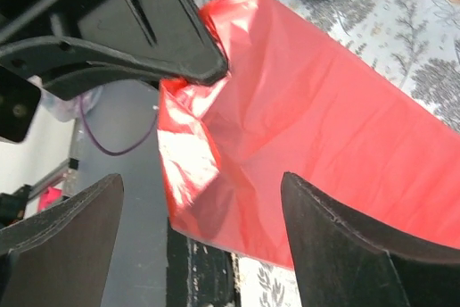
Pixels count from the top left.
Input: Tell me how far the end effector's fingertips are from the bag at pixel x=299, y=106.
Output: 5.5cm.
